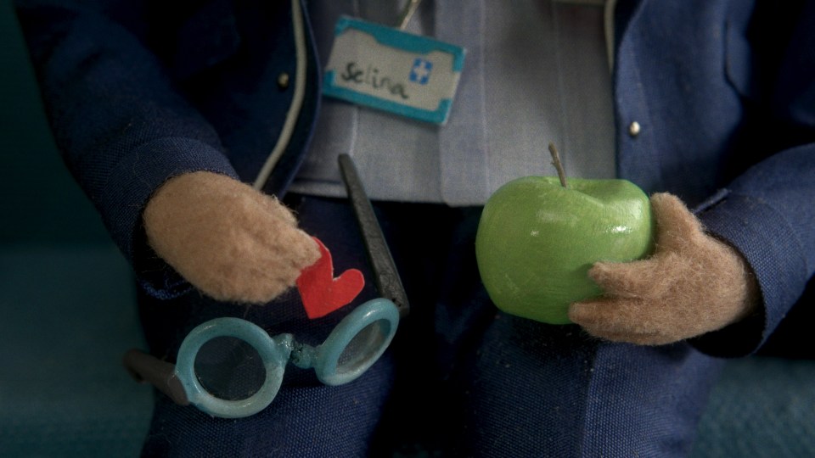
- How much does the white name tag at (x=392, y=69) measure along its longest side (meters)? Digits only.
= 0.026
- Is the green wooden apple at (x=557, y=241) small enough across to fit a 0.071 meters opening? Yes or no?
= Yes
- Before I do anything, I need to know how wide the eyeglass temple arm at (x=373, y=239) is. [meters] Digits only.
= 0.004
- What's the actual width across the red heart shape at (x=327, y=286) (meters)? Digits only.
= 0.012
